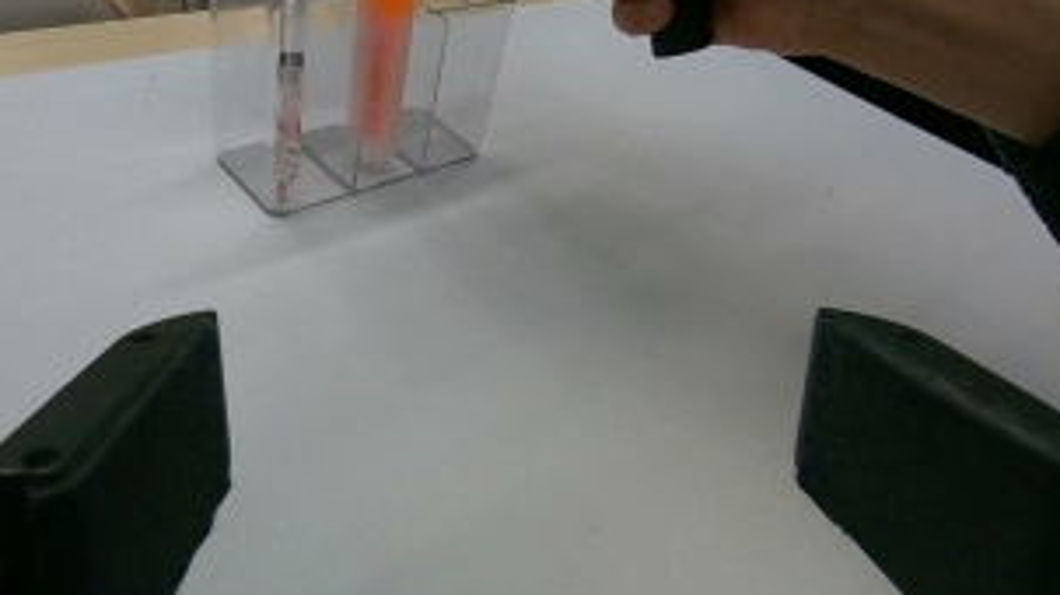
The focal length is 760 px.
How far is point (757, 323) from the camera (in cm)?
34.1
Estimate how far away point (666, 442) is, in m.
0.278
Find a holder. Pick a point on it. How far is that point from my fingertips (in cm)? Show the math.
Where the fingertips would meet: at (518, 348), depth ≈ 11.4 cm
Holder: at (376, 145), depth ≈ 34.8 cm
Forward = object depth - fingertip depth = 34.8 - 11.4 = 23.4 cm
Right of the fingertips ≈ -4.5 cm
Down from the fingertips ≈ -7.8 cm
Total distance = sqrt(forward^2 + right^2 + down^2) = sqrt(23.4^2 + (-4.5)^2 + (-7.8)^2) = 25.1 cm
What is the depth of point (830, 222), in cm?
42.1
